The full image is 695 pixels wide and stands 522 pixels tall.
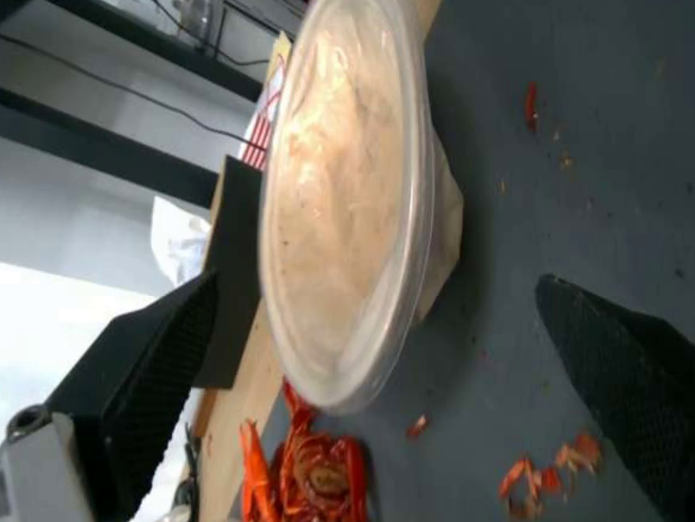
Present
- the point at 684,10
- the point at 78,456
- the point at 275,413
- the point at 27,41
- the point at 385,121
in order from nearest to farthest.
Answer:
the point at 78,456 → the point at 684,10 → the point at 385,121 → the point at 275,413 → the point at 27,41

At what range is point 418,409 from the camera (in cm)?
20.7

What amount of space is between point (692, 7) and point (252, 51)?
1.552m

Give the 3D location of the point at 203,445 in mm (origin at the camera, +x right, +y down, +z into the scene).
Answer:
(-251, 240, 662)

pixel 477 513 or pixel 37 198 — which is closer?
pixel 477 513

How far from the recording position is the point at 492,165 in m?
0.189

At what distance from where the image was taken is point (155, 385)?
0.085 metres

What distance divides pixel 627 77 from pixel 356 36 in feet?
0.475

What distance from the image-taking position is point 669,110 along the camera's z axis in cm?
12.6

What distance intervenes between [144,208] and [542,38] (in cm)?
70.7

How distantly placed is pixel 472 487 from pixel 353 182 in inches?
5.99

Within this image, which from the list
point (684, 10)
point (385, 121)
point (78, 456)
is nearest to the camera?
point (78, 456)

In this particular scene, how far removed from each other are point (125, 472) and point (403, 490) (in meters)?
0.163

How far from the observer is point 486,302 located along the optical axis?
179mm

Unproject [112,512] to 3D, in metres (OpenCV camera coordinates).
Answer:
(-0.047, 0.038, 0.075)

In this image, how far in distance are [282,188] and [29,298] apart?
477 millimetres

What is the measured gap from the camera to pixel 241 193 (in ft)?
1.552

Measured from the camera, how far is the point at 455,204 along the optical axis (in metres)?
0.196

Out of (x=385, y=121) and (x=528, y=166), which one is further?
(x=385, y=121)

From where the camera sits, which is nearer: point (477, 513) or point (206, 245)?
point (477, 513)

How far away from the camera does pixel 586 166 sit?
0.147m

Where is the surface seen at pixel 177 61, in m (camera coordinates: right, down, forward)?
(-0.449, -0.395, 1.007)

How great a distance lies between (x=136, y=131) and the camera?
746 millimetres
